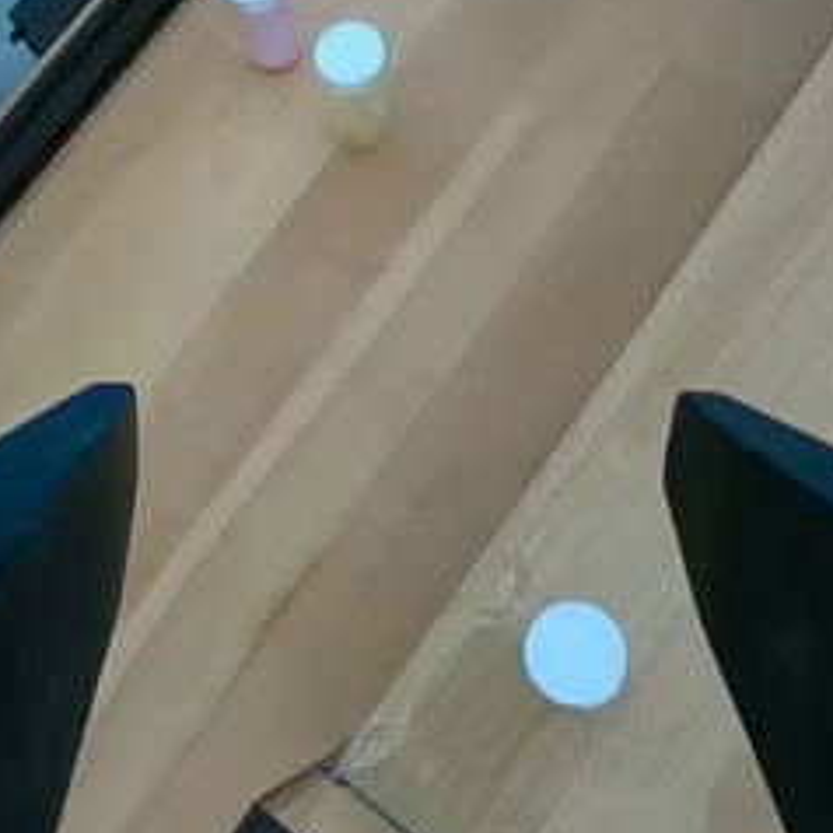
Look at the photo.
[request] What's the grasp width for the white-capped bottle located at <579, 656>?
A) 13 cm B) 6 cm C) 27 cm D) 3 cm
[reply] D
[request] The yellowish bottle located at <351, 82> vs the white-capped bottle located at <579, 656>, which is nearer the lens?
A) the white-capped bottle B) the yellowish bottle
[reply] A
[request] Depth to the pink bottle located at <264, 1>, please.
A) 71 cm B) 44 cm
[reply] B
